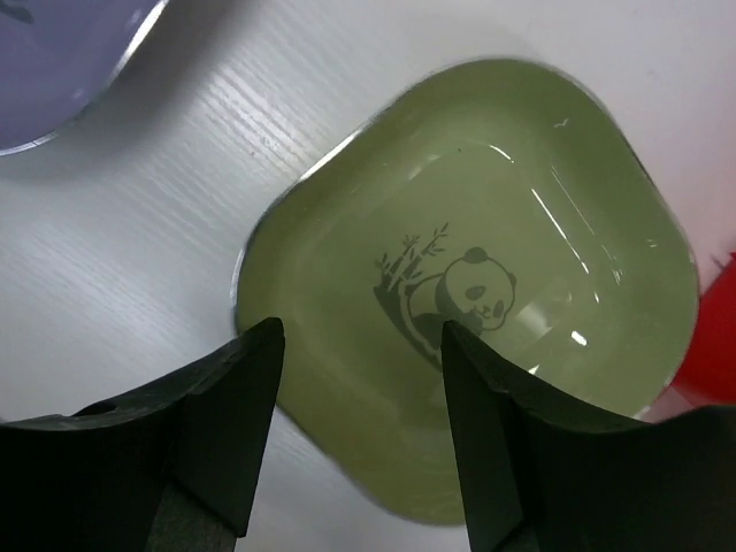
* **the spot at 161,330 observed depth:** 17.1 cm
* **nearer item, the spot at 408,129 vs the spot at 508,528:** The spot at 508,528
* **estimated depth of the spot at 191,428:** 7.8 cm
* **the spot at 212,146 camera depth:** 16.5 cm
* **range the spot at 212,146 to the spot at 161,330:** 7.2 cm
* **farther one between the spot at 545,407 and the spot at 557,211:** The spot at 557,211
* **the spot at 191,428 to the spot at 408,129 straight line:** 13.0 cm
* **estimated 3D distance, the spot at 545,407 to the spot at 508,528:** 2.0 cm
